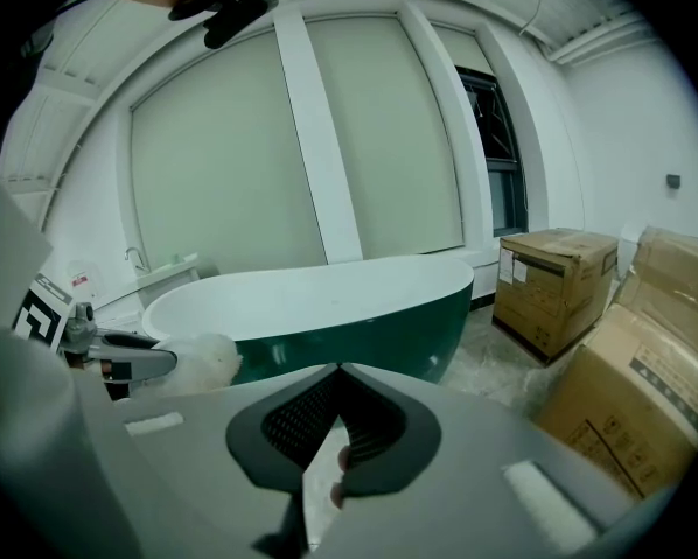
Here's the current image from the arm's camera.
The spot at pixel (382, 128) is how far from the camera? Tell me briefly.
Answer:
Looks like 34.5 inches.
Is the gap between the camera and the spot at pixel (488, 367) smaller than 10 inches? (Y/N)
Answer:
N
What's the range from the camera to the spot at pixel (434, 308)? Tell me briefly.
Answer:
The spot at pixel (434, 308) sits about 16.8 inches away.
